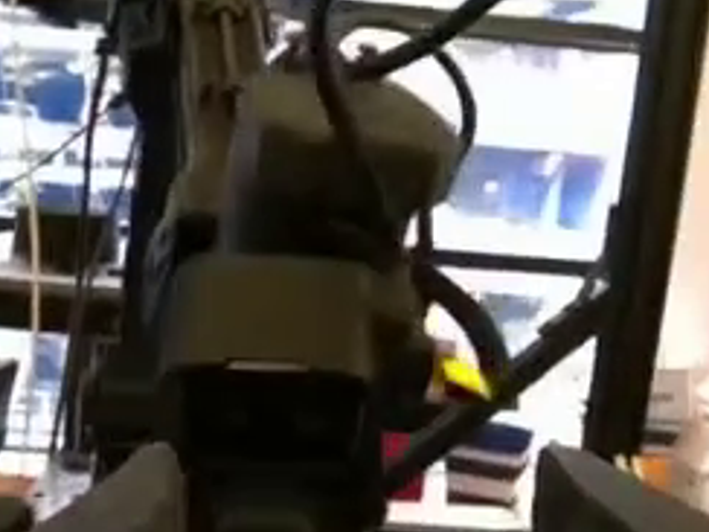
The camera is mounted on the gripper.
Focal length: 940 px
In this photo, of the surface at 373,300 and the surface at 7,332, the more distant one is the surface at 7,332.
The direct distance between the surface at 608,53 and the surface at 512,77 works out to 0.36 m.
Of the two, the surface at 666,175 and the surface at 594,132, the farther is the surface at 594,132.
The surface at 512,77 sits 3.49 m from the camera.
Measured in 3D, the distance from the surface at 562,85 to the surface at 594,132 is 0.21 m.
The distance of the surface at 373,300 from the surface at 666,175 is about 0.53 m.
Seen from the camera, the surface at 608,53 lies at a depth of 3.53 m.
